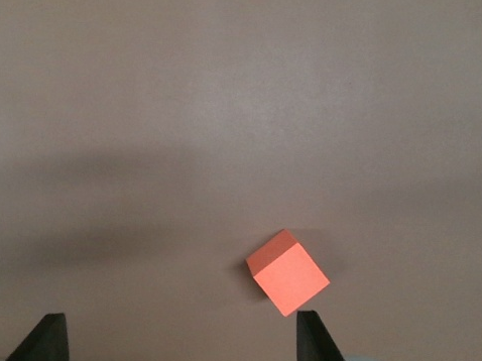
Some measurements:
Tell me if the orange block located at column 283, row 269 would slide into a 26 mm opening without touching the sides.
no
